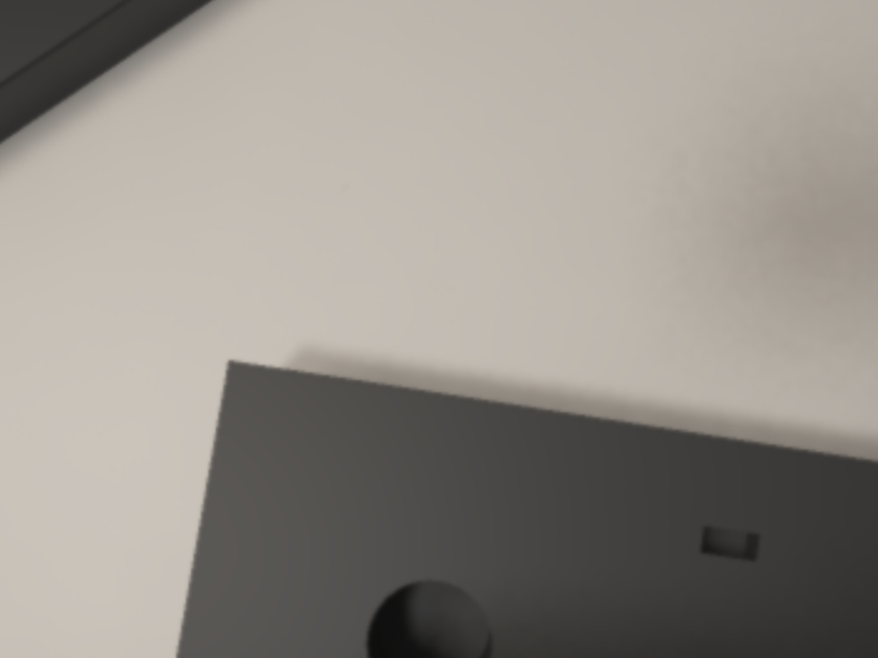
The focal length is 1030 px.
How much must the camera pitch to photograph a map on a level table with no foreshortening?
9 degrees
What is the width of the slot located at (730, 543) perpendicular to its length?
0.5 cm
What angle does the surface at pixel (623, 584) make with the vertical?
90 degrees
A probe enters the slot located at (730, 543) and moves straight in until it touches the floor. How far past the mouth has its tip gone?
1.0 cm
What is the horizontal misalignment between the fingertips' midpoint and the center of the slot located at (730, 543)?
5.4 cm
